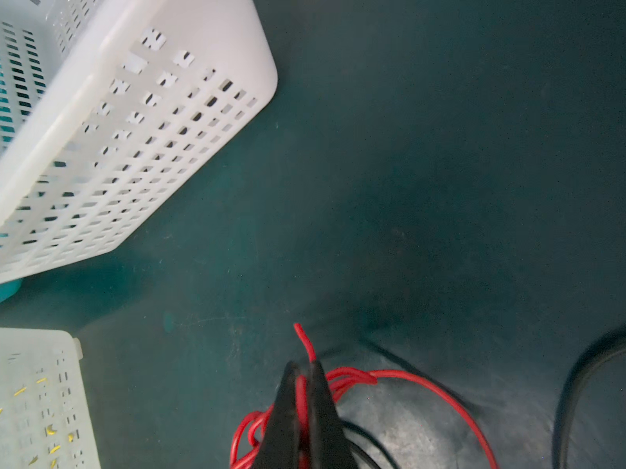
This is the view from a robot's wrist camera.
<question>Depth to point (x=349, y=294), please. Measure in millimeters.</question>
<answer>About 142 mm from the camera.</answer>
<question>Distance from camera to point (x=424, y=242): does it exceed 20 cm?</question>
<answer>No.</answer>
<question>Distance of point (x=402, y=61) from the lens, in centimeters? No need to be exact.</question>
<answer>That's 14 cm.</answer>
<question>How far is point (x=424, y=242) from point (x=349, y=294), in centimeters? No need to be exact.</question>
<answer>Somewhere around 4 cm.</answer>
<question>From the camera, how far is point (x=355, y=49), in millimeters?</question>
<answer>Depth: 148 mm.</answer>
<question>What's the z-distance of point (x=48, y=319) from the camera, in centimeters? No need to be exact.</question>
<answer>Depth: 25 cm.</answer>
